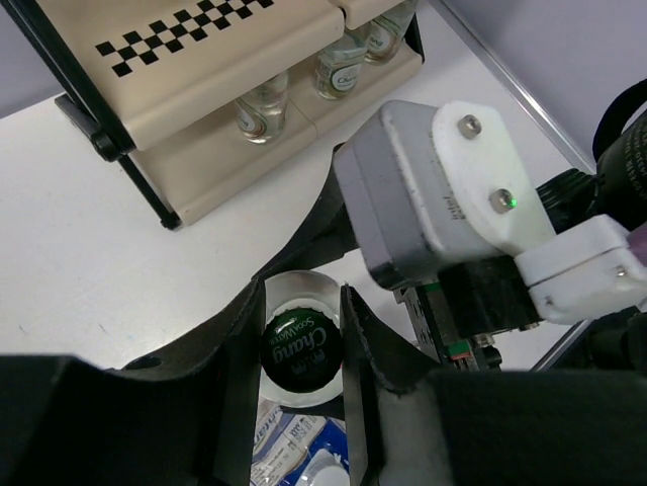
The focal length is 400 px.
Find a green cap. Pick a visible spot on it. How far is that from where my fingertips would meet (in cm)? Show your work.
Where the fingertips would meet: pixel (306, 292), depth ≈ 14.9 cm
Green cap: pixel (301, 344), depth ≈ 12.6 cm
Forward = object depth - fingertip depth = 12.6 - 14.9 = -2.3 cm
Right of the fingertips ≈ -0.1 cm
Down from the fingertips ≈ 1.4 cm
Distance = sqrt(forward^2 + right^2 + down^2) = sqrt((-2.3)^2 + (-0.1)^2 + 1.4^2) = 2.7 cm
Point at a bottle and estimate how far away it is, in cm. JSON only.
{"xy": [261, 108], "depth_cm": 46.5}
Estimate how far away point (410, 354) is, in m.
0.08
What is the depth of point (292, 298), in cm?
15.6
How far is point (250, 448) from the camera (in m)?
0.10
